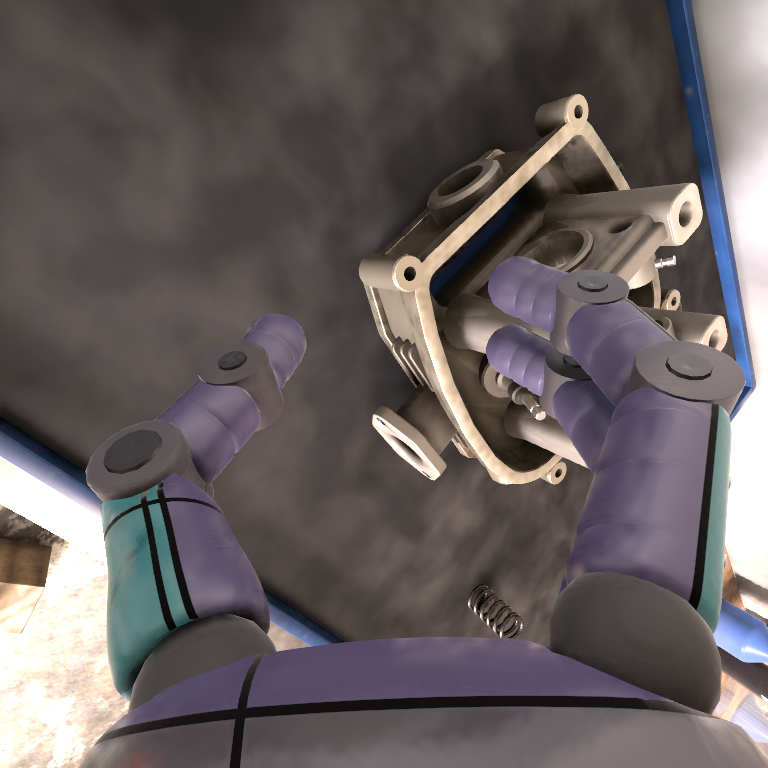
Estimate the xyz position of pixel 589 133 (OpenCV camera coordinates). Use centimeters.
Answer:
(9.8, -12.0, 22.1)

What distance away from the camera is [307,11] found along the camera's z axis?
0.655 feet

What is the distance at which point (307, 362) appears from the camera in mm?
240

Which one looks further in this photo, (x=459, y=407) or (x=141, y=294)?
(x=459, y=407)

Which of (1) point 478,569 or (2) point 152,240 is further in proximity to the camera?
(1) point 478,569

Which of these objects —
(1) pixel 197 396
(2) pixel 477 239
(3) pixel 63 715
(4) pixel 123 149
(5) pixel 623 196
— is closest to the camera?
(1) pixel 197 396

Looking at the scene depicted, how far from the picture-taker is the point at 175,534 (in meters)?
0.054

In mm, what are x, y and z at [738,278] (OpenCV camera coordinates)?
(327, -97, 427)

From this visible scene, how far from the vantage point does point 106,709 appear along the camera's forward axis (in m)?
1.232

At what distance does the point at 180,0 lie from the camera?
0.177 m

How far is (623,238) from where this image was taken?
196mm

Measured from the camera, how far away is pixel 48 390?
0.186 meters

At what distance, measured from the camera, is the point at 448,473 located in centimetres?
31.1

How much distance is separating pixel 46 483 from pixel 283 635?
0.643 feet

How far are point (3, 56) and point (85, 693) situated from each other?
1520 mm

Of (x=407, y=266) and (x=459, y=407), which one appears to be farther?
(x=459, y=407)

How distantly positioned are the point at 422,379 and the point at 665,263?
0.451ft

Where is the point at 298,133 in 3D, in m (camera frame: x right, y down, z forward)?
(-0.039, -0.114, 0.210)

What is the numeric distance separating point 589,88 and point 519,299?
291 mm

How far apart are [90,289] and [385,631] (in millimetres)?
273

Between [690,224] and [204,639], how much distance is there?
234 millimetres

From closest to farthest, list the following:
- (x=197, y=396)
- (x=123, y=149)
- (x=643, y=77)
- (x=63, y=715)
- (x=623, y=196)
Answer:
1. (x=197, y=396)
2. (x=123, y=149)
3. (x=623, y=196)
4. (x=643, y=77)
5. (x=63, y=715)

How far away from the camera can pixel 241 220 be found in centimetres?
20.7
